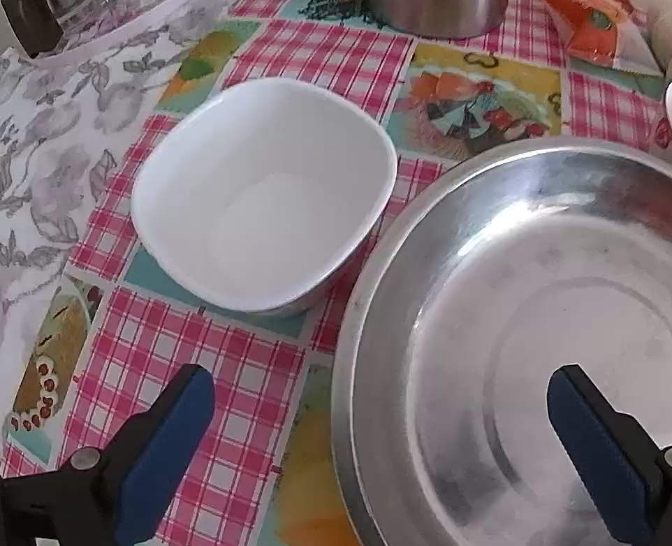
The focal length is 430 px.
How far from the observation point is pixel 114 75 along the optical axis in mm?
311

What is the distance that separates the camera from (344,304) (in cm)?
21.8

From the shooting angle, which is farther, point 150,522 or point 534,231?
point 534,231

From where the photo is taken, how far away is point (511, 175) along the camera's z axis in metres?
0.177

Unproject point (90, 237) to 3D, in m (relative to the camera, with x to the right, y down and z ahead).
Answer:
(-0.162, -0.021, 0.248)

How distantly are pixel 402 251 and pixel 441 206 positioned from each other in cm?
2.6

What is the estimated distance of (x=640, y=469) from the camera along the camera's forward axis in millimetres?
60

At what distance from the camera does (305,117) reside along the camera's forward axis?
206mm

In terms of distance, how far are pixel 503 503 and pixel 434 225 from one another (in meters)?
0.120

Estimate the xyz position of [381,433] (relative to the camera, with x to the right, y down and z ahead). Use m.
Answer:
(0.016, 0.060, 0.152)

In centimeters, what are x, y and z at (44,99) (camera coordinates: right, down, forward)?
(-28.3, -15.7, 31.4)

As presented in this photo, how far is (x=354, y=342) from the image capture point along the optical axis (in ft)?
0.484

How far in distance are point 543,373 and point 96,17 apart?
0.515m

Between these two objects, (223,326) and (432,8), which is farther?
(432,8)

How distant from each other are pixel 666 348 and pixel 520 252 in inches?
3.68

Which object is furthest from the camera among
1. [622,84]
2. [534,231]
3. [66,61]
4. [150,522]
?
[66,61]

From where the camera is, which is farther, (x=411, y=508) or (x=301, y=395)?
(x=301, y=395)

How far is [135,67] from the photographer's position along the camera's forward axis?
0.311 metres

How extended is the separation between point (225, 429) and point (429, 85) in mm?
248

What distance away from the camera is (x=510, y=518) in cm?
14.5

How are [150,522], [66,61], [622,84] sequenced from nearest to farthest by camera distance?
[150,522] → [622,84] → [66,61]

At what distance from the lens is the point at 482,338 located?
0.176 metres

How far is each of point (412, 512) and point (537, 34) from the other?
35.7 cm
